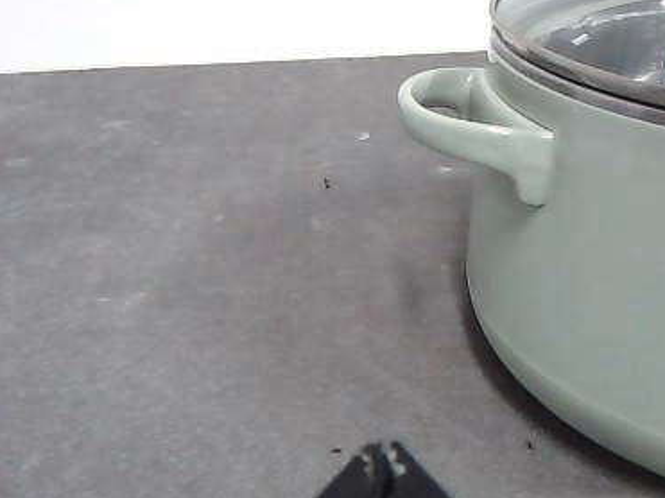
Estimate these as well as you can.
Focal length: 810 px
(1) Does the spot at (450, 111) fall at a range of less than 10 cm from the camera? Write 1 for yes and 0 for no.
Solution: 0
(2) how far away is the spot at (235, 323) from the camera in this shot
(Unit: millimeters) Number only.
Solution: 386
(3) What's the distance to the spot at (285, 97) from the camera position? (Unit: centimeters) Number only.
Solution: 66.9
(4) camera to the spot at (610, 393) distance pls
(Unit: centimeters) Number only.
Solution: 26.2
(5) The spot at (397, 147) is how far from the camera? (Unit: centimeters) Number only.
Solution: 56.2
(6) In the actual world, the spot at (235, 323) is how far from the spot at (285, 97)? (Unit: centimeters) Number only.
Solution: 32.3
